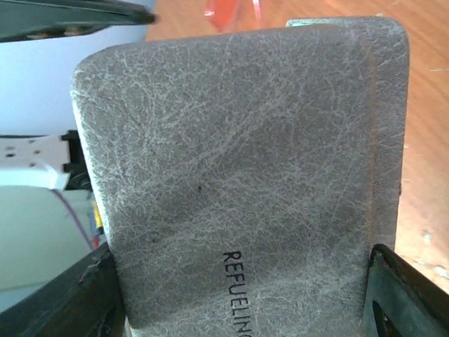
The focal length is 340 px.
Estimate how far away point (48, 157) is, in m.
0.437
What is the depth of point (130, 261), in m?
0.081
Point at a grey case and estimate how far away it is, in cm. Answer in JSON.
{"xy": [240, 148], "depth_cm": 7.5}
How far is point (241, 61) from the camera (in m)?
0.069
